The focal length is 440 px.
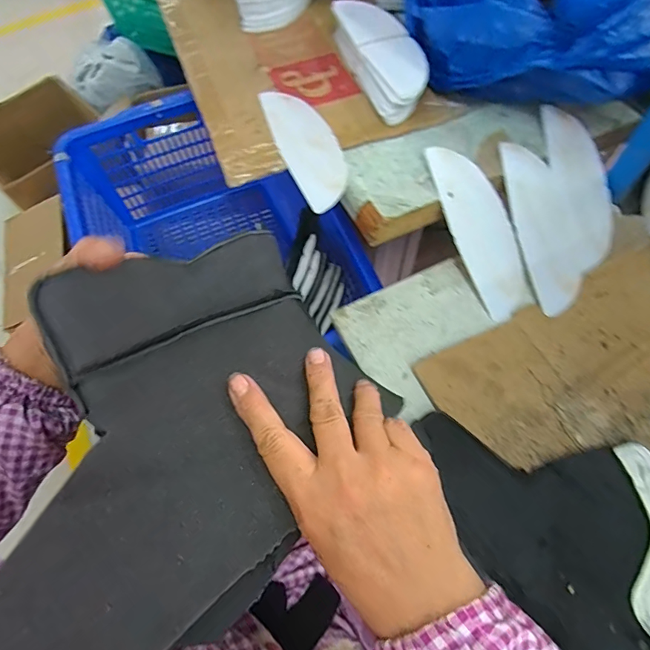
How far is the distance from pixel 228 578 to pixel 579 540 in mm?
309

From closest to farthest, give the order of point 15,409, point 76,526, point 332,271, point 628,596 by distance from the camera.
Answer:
point 76,526
point 15,409
point 628,596
point 332,271

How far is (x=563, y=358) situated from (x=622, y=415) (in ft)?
0.247

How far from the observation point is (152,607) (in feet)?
0.655

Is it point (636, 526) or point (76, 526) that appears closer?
point (76, 526)

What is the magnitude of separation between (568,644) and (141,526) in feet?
1.109

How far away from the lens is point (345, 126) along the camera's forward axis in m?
0.557

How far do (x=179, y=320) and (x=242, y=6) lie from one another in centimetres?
59.8

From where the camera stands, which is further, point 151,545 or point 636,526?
point 636,526

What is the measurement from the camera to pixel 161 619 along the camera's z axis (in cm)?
19.7

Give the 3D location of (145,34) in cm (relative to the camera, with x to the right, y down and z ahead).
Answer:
(-63.4, -102.3, 154.4)

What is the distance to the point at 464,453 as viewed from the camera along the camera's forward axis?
0.413 metres

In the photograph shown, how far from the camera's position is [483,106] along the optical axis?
1.867 ft

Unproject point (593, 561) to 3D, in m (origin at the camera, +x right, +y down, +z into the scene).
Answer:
(0.220, 0.194, 0.359)

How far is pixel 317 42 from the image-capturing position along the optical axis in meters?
0.650

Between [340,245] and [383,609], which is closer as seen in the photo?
[383,609]

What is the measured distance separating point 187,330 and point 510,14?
0.494 metres

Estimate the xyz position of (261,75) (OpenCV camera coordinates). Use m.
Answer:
(-0.088, -0.348, 0.611)

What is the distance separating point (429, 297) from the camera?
1.676 feet

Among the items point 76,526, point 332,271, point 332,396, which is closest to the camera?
point 76,526

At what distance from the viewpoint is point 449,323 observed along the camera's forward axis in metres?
0.496
